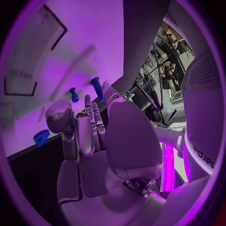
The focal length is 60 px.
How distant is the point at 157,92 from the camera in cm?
228.1

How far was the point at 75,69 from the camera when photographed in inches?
2.99

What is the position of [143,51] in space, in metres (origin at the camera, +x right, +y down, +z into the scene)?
(0.103, -0.157, 0.152)

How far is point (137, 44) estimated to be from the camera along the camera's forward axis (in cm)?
11.3

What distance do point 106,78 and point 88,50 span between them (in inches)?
3.71

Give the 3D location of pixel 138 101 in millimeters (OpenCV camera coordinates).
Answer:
(650, -225, 1434)

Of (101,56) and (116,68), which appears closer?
(101,56)

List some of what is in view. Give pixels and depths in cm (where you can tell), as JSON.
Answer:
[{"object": "blue peg", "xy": [97, 87], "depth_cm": 12.3}, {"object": "blue gear", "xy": [41, 137]}]

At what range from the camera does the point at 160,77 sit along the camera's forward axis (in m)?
0.48

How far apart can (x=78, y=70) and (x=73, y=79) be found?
0.02 metres

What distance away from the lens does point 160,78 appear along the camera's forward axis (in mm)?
490

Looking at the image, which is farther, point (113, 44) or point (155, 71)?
point (155, 71)

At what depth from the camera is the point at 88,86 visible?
0.14m

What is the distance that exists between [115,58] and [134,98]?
57.99 inches

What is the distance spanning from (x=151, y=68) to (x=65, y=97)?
3.17 m

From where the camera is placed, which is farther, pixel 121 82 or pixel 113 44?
pixel 121 82

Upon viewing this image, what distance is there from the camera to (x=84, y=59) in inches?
2.84

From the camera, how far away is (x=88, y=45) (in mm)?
62
